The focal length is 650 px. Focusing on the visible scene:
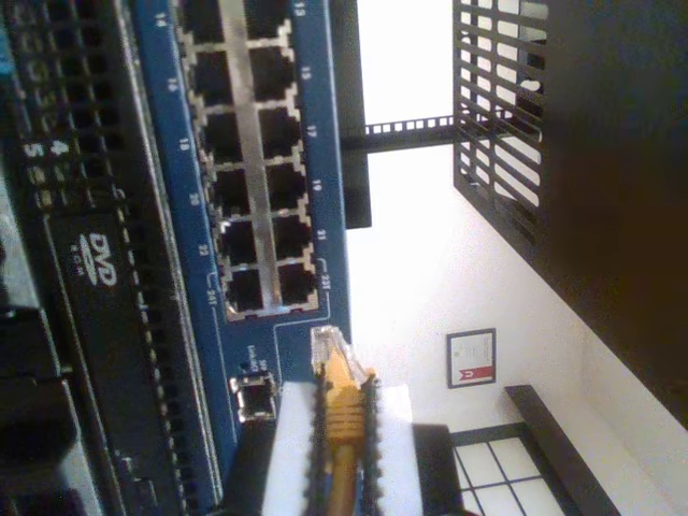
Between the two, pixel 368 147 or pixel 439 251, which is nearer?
pixel 368 147

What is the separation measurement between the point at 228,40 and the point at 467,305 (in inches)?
116.36

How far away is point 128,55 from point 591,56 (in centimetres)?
26.4

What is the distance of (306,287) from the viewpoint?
0.18 meters

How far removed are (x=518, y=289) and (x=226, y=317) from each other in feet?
9.78

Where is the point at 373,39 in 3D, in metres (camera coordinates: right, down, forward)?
(0.083, -0.839, 2.547)

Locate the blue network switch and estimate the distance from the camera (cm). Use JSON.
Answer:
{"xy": [324, 162], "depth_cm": 16.5}

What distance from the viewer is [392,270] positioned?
2933mm

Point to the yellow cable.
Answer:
(341,415)

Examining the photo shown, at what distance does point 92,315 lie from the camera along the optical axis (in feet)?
0.52

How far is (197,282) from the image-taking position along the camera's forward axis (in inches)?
6.78

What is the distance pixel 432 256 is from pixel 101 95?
9.211ft

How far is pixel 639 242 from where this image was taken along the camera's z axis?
31.3cm

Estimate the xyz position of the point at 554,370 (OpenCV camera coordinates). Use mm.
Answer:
(999, 567, 3255)

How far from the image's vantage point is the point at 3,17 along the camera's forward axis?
5.11 inches

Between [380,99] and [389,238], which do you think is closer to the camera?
[380,99]

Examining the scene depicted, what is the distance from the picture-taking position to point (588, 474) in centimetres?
281.3

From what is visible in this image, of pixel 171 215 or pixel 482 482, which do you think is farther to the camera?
pixel 482 482

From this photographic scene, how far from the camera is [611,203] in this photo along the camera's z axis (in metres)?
0.33
